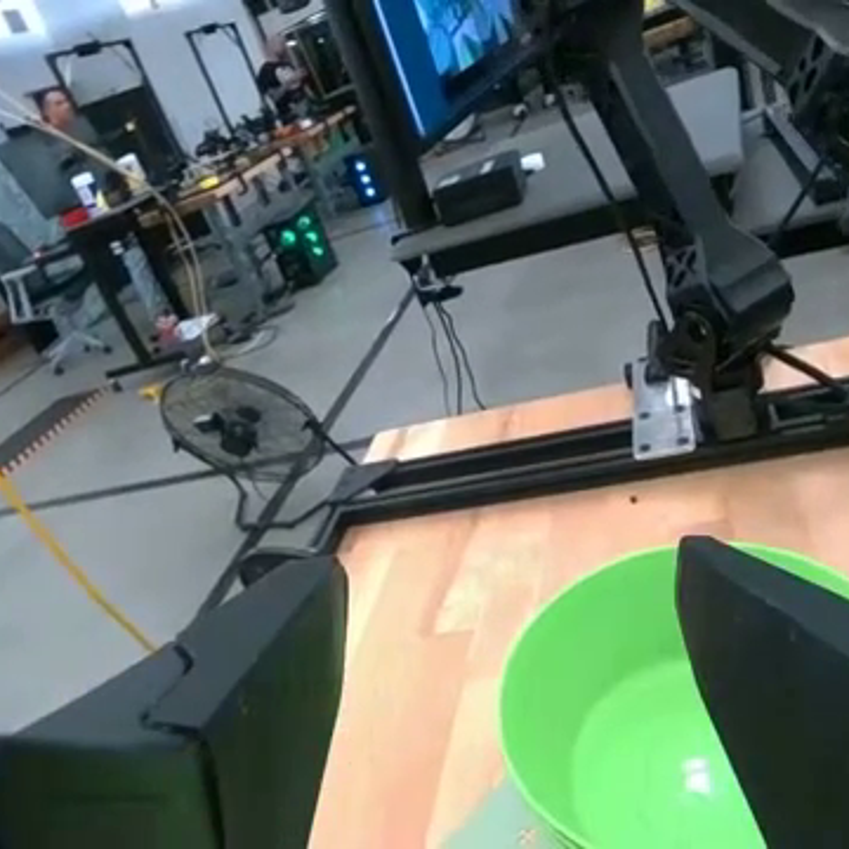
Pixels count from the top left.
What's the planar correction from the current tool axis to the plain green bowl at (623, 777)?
right: 5.2 centimetres, then down: 13.6 centimetres
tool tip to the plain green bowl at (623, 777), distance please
17.6 centimetres
